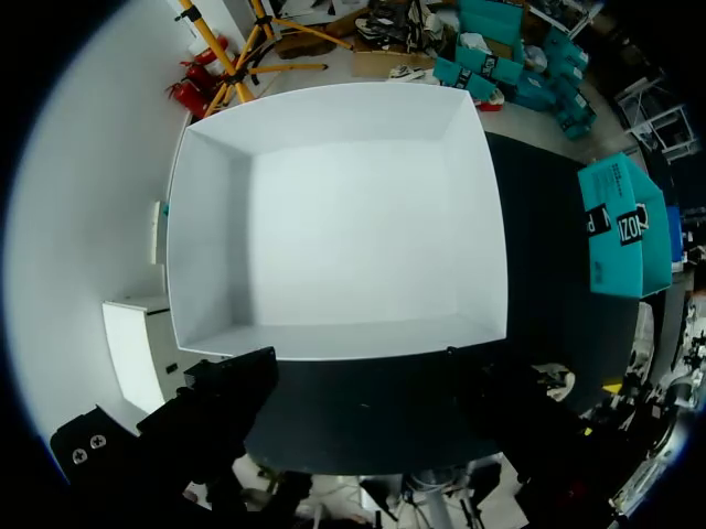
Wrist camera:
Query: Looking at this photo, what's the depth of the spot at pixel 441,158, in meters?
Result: 0.330
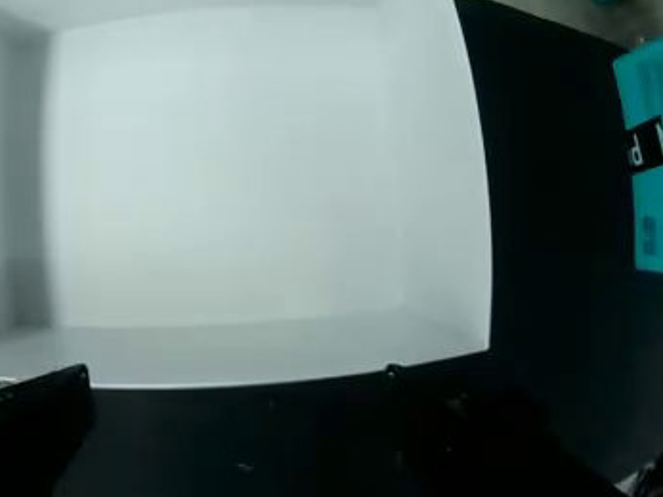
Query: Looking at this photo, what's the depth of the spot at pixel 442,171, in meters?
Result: 0.274
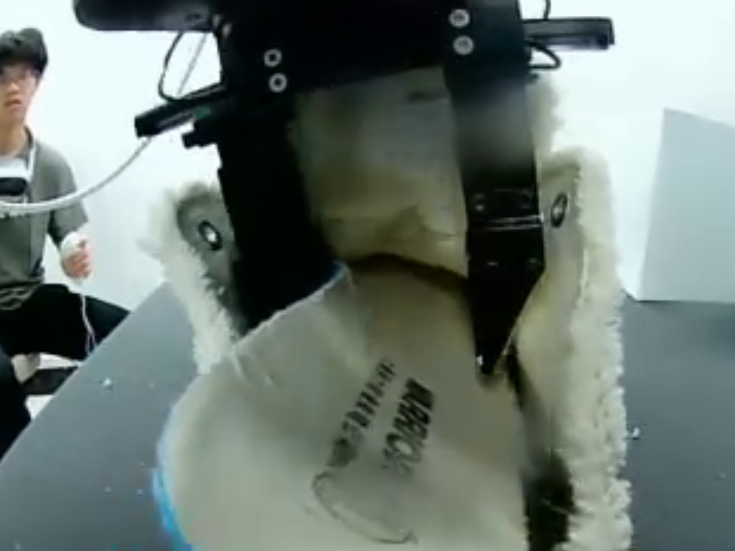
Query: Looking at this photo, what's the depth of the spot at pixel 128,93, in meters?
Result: 1.421
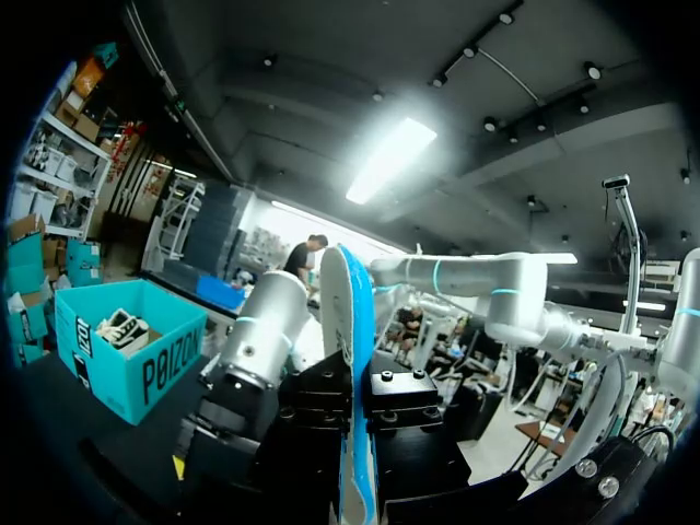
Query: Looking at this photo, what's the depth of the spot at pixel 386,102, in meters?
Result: 1.871
